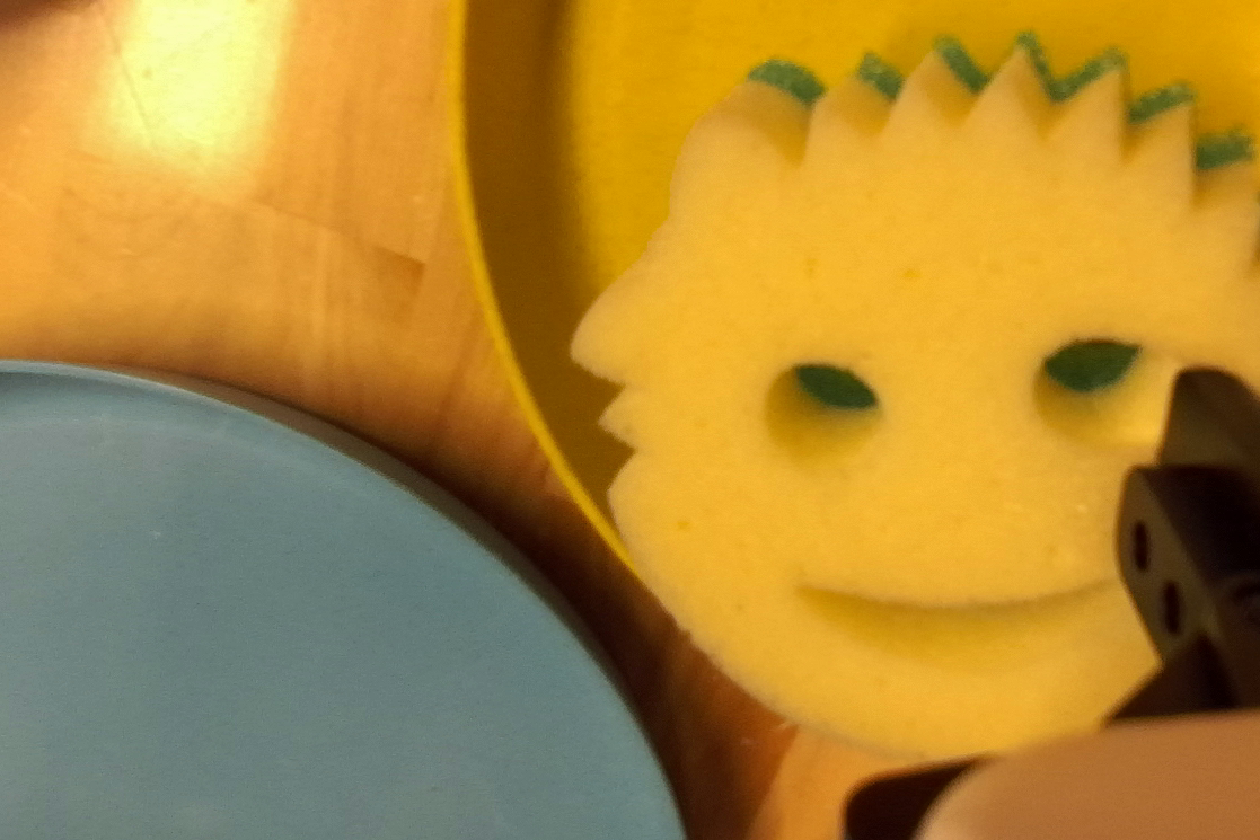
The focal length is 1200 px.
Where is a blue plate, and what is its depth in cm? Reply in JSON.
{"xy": [181, 804], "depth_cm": 29.4}
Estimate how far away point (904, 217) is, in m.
0.14
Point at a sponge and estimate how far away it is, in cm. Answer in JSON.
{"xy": [963, 246], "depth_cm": 14.5}
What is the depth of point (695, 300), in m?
0.15
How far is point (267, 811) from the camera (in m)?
0.29
